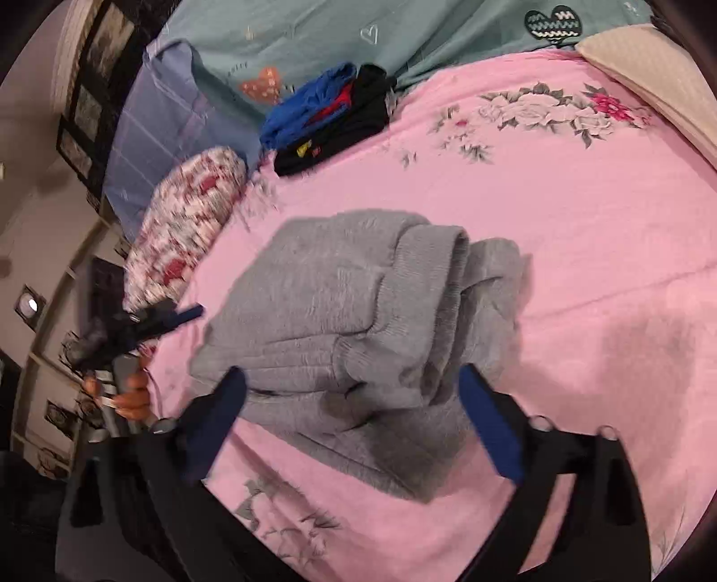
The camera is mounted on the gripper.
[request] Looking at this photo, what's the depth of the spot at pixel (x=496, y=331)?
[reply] Around 15.0 centimetres
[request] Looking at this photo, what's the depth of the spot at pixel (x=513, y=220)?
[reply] Around 21.7 centimetres
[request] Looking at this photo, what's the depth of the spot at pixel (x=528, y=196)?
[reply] Around 21.8 centimetres
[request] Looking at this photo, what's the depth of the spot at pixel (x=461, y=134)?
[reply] Around 32.4 centimetres
